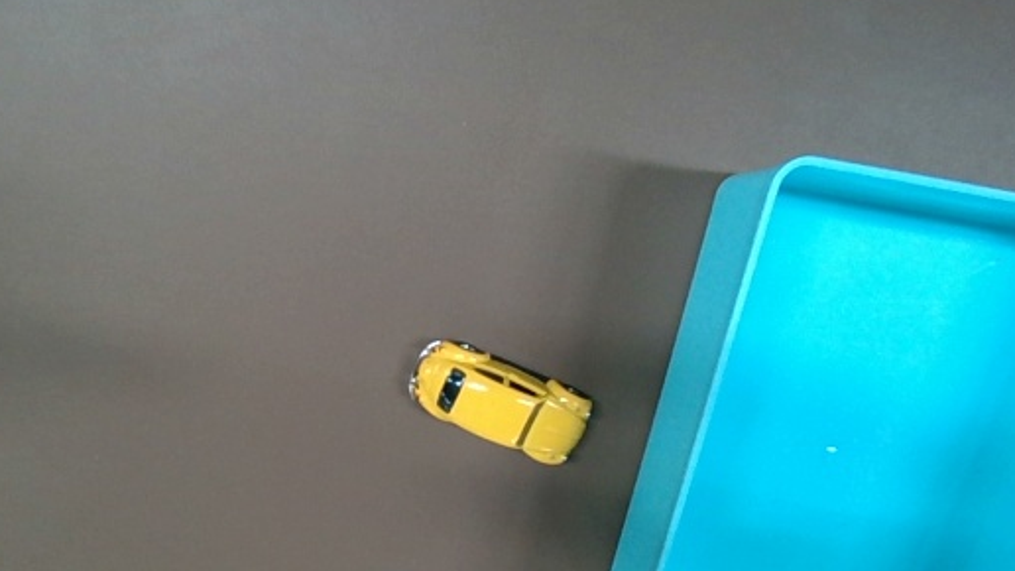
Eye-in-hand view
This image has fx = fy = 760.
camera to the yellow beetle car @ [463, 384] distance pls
approx. 44.1cm
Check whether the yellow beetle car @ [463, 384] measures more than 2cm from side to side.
yes
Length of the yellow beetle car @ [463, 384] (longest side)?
approx. 10.6cm
